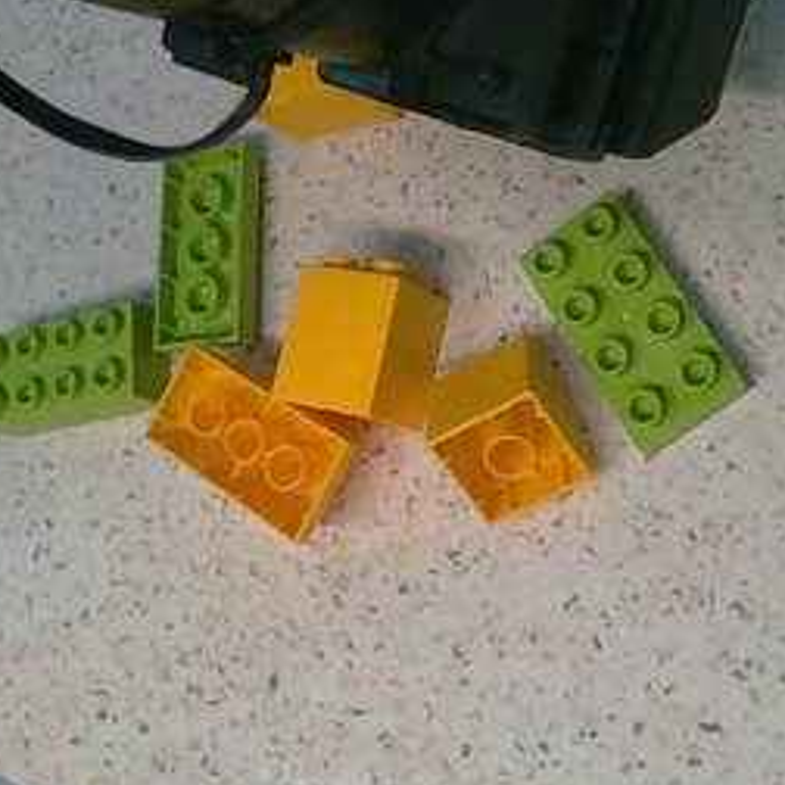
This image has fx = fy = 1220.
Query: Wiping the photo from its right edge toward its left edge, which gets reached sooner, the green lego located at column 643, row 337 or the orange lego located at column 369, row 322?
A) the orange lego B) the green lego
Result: B
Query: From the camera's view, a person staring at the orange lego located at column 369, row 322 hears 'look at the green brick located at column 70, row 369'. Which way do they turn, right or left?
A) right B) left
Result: B
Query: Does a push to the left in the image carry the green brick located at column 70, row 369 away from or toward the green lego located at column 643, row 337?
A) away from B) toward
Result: A
